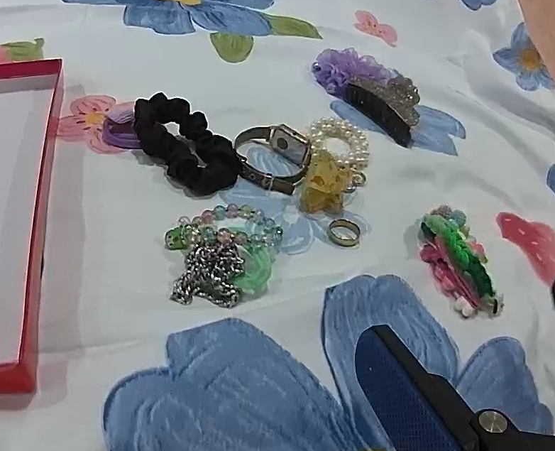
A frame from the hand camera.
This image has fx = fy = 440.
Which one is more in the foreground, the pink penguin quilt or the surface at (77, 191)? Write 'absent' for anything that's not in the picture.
absent

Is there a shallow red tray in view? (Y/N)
Y

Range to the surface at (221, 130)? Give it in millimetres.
341

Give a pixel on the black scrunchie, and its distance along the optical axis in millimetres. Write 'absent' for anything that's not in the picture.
(183, 152), 291 millimetres

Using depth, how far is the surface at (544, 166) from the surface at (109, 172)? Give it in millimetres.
535

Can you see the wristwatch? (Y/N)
Y

